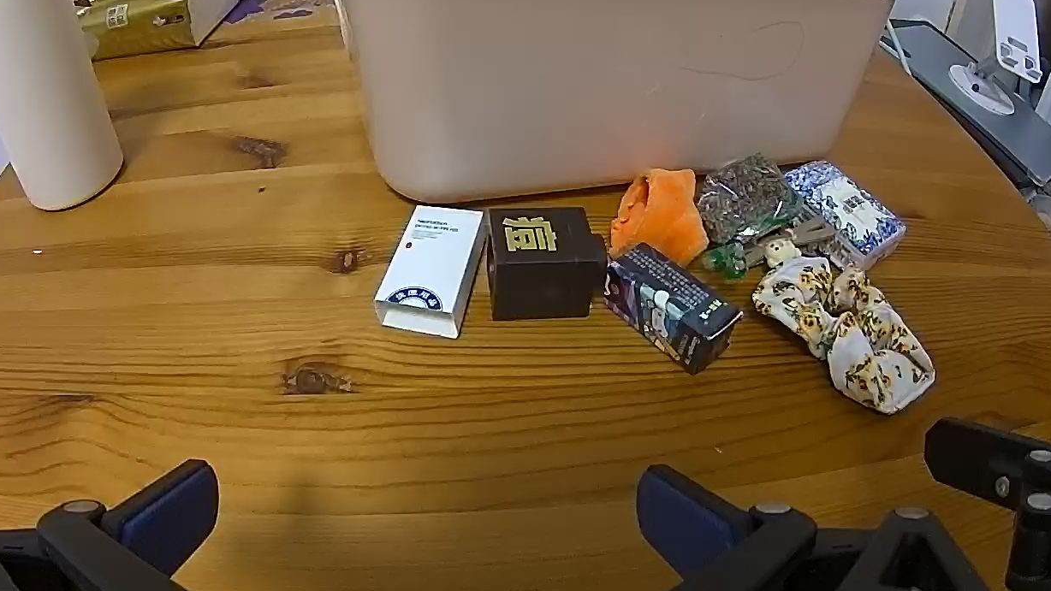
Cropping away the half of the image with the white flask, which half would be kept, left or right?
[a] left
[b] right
b
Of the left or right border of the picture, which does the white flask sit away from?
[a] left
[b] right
b
